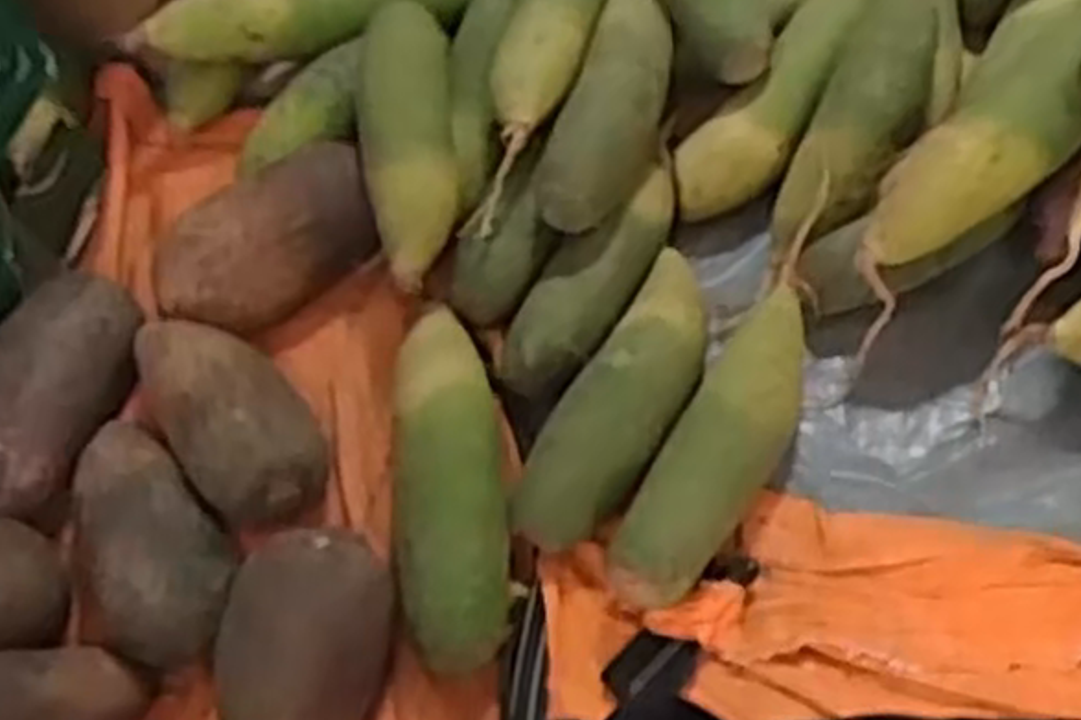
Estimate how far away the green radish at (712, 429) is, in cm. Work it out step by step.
Endpoints: (799, 299), (621, 599)
True span ≈ 19.0 cm
Span in pixels = √((799 - 621)² + (599 - 299)²) = 349 px
Focal length ≈ 1330 px
Distance from the camera = focal length × true span / span in pixels = 1330 × 19.0 / 349 = 72.4 cm
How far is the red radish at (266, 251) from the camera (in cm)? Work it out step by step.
Endpoints: (159, 310), (363, 183)
True span ≈ 14.1 cm
Span in pixels = √((363 - 159)² + (310 - 183)²) = 240 px
Distance from the camera = focal length × true span / span in pixels = 1330 × 14.1 / 240 = 78.1 cm
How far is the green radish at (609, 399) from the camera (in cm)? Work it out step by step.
Endpoints: (699, 282), (531, 544)
True span ≈ 17.2 cm
Span in pixels = √((699 - 531)² + (544 - 282)²) = 311 px
Distance from the camera = focal length × true span / span in pixels = 1330 × 17.2 / 311 = 73.6 cm
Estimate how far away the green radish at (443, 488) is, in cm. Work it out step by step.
Endpoints: (450, 308), (450, 674)
True span ≈ 19.4 cm
Span in pixels = 674 - 308 = 366 px
Distance from the camera = focal length × true span / span in pixels = 1330 × 19.4 / 366 = 70.5 cm
